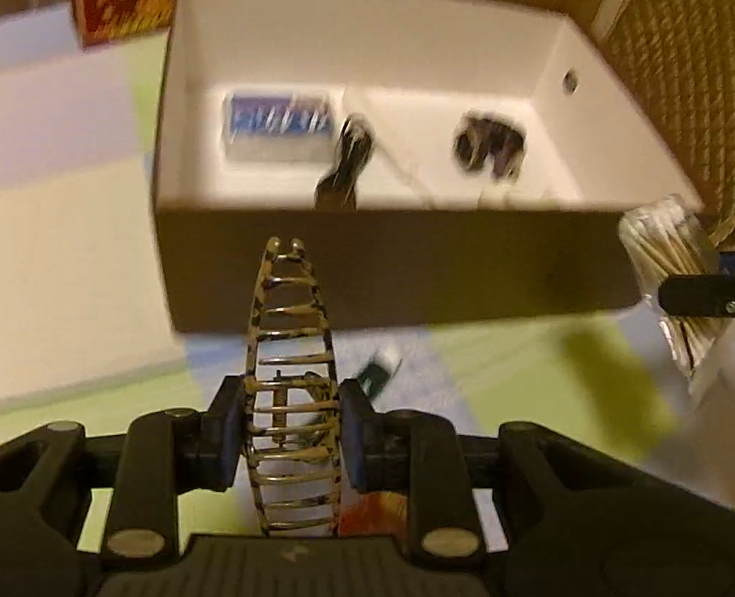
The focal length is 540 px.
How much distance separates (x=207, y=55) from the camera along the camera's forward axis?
1.283ft

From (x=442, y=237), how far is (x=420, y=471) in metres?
0.18

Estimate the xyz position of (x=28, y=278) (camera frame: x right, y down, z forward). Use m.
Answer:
(-0.218, -0.010, 0.297)

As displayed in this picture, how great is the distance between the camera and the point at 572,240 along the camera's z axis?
282mm

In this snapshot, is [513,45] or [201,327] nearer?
[201,327]

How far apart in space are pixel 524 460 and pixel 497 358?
0.27m

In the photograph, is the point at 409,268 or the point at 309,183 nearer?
the point at 409,268

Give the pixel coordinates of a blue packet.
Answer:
(278, 122)

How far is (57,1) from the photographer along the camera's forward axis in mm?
1062

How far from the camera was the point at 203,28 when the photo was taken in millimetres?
368

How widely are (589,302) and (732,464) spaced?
0.18m

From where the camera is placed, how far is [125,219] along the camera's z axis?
340mm

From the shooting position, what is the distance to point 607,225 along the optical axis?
0.28 meters

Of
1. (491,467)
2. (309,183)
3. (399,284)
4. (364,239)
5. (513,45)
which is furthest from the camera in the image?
(513,45)

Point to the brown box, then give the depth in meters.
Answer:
(378,263), 0.265 meters

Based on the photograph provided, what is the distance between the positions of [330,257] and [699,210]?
0.23 metres

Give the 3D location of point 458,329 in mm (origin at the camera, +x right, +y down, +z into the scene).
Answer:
(60, 21, 352)

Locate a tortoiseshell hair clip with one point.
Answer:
(291, 335)

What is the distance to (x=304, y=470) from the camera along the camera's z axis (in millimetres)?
128

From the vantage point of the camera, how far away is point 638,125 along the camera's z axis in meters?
0.36
